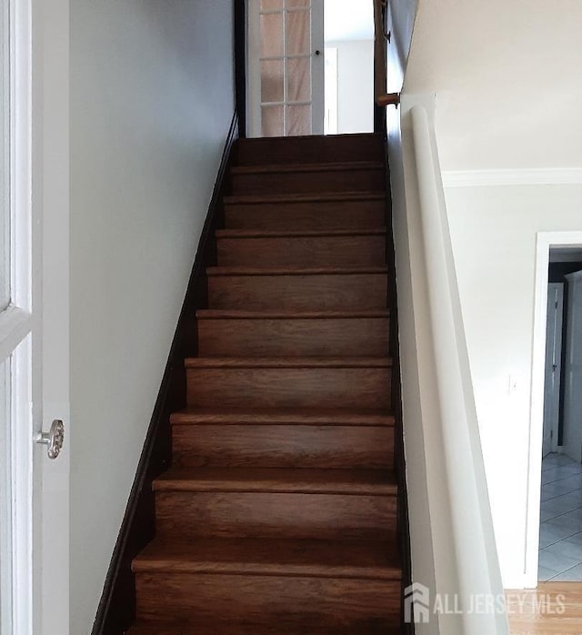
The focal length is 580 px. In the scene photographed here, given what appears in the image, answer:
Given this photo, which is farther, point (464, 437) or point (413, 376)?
point (413, 376)

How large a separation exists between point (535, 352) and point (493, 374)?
232mm

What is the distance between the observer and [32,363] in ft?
2.67

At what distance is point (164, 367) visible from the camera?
6.73 feet

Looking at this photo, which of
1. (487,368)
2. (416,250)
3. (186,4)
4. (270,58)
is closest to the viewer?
(416,250)

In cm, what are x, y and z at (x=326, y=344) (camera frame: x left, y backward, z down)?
(-14, -233, 11)

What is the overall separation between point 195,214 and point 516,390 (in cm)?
180

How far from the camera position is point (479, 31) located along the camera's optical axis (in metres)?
1.47

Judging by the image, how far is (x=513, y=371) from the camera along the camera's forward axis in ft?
9.59

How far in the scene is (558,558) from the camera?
352 cm

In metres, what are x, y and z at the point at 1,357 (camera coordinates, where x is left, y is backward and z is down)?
(0.36, -0.72, 0.05)

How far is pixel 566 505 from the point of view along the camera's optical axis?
468 cm

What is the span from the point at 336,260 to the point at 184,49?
110 cm

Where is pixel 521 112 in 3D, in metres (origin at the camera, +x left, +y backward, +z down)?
(-0.81, -2.05, -0.72)

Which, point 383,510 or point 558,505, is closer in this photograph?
point 383,510

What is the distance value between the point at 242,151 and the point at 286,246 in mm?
1023

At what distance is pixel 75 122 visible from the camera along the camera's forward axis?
1.39m

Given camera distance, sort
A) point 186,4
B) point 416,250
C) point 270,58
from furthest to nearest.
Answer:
point 270,58
point 186,4
point 416,250

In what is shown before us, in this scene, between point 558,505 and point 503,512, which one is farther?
point 558,505

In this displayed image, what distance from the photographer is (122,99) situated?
1.69 meters

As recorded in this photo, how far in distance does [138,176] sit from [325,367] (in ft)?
3.09

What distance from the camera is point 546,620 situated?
8.86 feet

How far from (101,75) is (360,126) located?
5.35 meters
